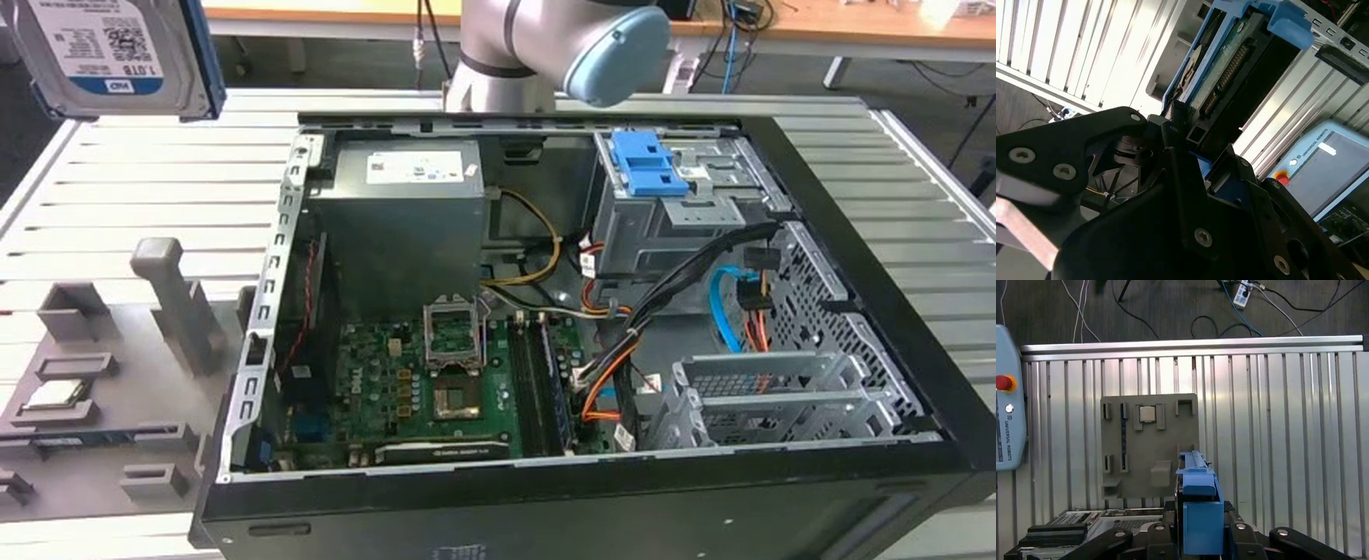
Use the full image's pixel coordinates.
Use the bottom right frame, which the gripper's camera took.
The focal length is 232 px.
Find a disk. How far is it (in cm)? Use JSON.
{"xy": [1198, 496], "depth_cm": 12.7}
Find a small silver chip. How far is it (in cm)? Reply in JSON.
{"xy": [1149, 413], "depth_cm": 48.6}
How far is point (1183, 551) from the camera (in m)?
0.120
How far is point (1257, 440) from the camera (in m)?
0.506
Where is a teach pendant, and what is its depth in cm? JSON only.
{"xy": [1008, 420], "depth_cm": 46.1}
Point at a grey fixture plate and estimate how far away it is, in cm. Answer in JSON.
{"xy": [1131, 455], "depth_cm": 49.1}
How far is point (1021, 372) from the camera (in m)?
0.500
